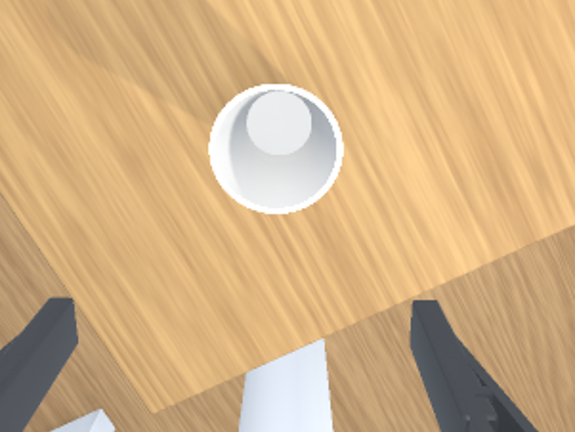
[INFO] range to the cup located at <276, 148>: 35.7 cm
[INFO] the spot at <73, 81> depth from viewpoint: 34.6 cm
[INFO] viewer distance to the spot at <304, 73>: 34.4 cm
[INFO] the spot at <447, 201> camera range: 37.4 cm
